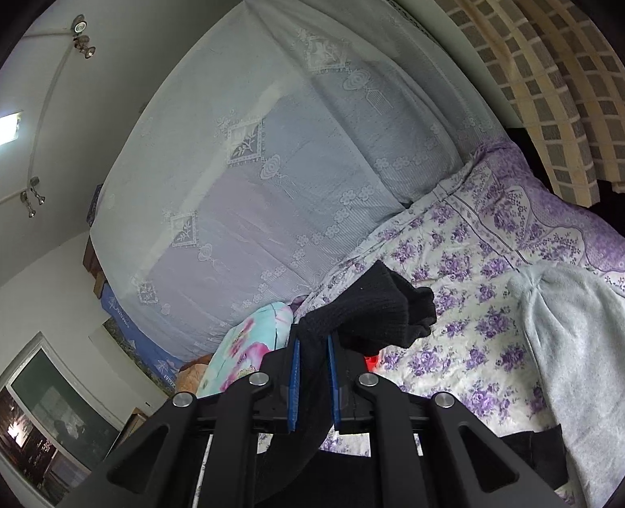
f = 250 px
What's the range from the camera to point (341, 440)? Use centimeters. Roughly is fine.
40 centimeters
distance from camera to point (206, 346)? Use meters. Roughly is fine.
1.21 meters
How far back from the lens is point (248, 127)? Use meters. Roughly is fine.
0.73 meters
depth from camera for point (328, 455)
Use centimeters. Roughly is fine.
37 centimeters
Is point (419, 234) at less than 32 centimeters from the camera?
no
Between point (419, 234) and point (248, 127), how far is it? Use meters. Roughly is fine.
0.63 meters
